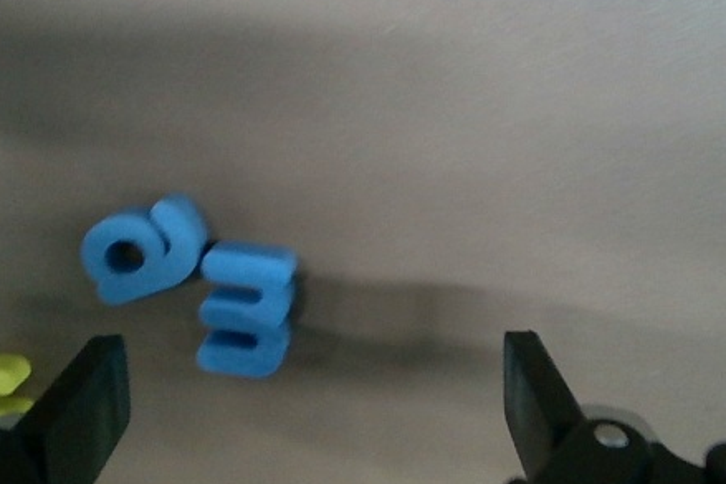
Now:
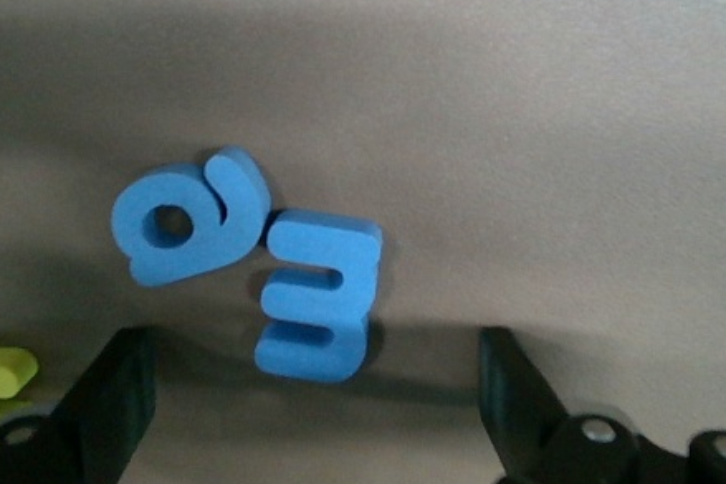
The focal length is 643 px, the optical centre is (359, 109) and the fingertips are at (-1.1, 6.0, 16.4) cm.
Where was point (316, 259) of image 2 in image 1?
[239, 281]
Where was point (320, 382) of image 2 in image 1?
[252, 376]
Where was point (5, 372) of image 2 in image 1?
[4, 374]
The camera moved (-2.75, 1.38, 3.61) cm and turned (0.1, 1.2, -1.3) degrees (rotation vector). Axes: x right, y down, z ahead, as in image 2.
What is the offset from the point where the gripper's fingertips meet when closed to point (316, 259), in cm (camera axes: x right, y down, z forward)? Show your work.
Match in image 1: (239, 281)
Lens distortion: small
Without the rotation = (239, 281) rotated by (-0.1, -1.2, 1.3) degrees = (221, 280)
Shift in x = 221 - 316 = -95 px
Pixels from centre = 221 - 359 = -138 px
Depth = (focal length * move right - pixels from centre * move ahead) / shift = (643 * (-2.75) - (-138) * 3.61) / (-95) = (-1768.25 - (-498.18)) / (-95) = -1270.07 / (-95) = 13.4 cm
Right of the camera = (x - centre x) * depth / focal length = (316 - 359) * 13.4 / 643 = -0.9 cm
Down from the camera = (y - centre y) * depth / focal length = (259 - 109) * 13.4 / 643 = 3.1 cm
From the fingertips = (right, down, depth) - fingertips = (-0.9, 3.1, 13.4) - (-1.1, 6.0, 16.4) = (0.2, -2.9, -3.0) cm
Between the fingers? no
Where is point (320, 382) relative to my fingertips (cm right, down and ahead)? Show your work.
Match in image 1: (252, 376)
Lens distortion: small
Without the rotation = (252, 376) rotated by (-0.1, -1.2, 1.3) degrees = (232, 376)
Shift in x = 232 - 320 = -88 px
Pixels from centre = 232 - 359 = -127 px
Depth = (focal length * move right - pixels from centre * move ahead) / shift = (643 * (-2.75) - (-127) * 3.61) / (-88) = (-1768.25 - (-458.47)) / (-88) = -1309.78 / (-88) = 14.9 cm
Right of the camera = (x - centre x) * depth / focal length = (320 - 359) * 14.9 / 643 = -0.9 cm
Down from the camera = (y - centre y) * depth / focal length = (382 - 109) * 14.9 / 643 = 6.3 cm
From the fingertips = (right, down, depth) - fingertips = (-0.9, 6.3, 14.9) - (-1.1, 6.0, 16.4) = (0.2, 0.3, -1.5) cm
Between the fingers? yes
